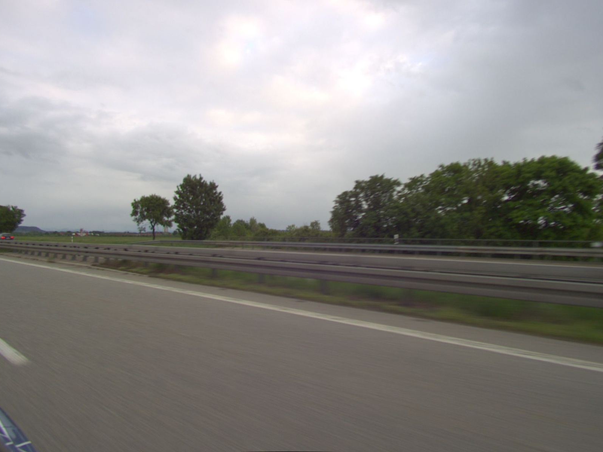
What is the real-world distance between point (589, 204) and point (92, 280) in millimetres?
38887

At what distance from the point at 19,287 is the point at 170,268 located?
4060mm

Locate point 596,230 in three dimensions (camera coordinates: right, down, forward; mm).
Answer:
(30735, 477, 40121)

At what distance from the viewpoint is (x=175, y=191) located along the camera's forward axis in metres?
48.2

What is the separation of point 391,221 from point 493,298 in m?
27.2

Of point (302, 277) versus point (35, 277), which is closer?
point (302, 277)

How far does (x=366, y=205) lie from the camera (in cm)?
3625

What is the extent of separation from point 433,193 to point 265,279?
30182mm

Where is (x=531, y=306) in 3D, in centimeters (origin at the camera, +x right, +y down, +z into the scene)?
(383, 130, 637)

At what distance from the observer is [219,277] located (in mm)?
11249

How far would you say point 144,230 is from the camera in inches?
2251

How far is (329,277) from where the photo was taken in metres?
7.86

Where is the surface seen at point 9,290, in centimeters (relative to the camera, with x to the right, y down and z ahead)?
(-753, 163, 950)

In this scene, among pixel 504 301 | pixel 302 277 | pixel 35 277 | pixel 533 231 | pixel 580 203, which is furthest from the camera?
pixel 533 231

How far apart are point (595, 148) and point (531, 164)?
12.4 meters

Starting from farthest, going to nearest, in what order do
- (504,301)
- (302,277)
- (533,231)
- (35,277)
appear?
(533,231)
(35,277)
(302,277)
(504,301)

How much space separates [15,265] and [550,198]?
128ft

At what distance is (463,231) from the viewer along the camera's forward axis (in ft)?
112

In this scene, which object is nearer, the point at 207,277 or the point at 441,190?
the point at 207,277

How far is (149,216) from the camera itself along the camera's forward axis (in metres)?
54.5

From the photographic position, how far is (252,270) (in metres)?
9.36

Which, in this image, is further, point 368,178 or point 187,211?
point 187,211

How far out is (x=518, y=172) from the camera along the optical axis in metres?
35.9
